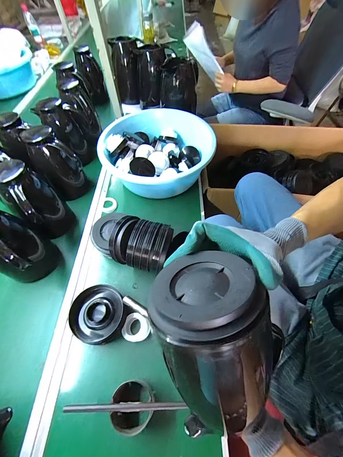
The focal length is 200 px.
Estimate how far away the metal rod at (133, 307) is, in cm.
44.1
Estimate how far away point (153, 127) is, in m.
0.632
